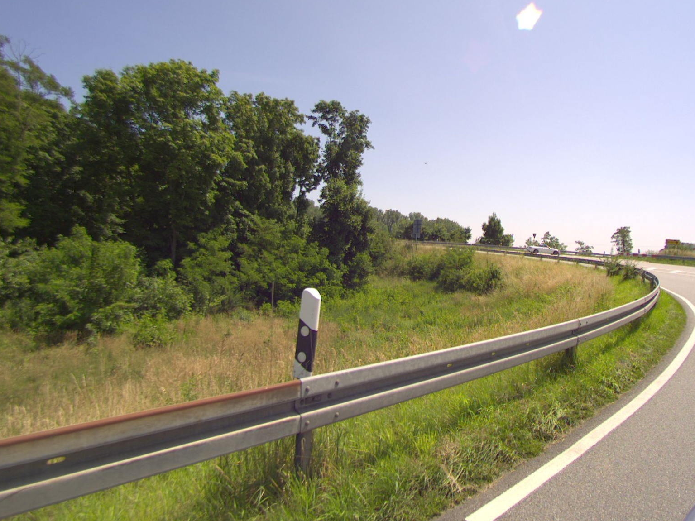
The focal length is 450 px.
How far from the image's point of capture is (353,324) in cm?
2749

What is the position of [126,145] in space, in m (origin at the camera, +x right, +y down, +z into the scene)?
(-14.71, -7.41, 30.81)

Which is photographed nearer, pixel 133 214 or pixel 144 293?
pixel 144 293

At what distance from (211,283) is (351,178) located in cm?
1478

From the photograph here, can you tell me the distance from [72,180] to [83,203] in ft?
13.2

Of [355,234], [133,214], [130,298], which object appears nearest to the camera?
[130,298]

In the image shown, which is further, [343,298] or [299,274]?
[343,298]

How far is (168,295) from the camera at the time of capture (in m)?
25.1

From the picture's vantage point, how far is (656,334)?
25.3 ft

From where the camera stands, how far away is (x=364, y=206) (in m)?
37.8

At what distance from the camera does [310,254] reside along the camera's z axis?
112ft

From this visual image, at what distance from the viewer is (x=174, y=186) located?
1246 inches

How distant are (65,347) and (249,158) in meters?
23.7

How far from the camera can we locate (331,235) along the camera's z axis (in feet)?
121

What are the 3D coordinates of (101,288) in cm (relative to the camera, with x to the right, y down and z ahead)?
(-1091, 118, 2068)

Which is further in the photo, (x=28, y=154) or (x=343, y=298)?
(x=343, y=298)

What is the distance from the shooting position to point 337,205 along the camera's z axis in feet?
119

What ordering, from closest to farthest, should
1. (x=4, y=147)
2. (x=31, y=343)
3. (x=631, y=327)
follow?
(x=631, y=327) → (x=31, y=343) → (x=4, y=147)

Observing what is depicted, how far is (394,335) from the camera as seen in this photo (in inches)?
894

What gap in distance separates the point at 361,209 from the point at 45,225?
73.9 feet

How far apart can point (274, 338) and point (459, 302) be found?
19.6 meters

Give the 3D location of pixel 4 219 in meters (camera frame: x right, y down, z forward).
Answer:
(-19.27, -2.24, 26.48)

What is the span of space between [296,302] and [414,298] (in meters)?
14.1
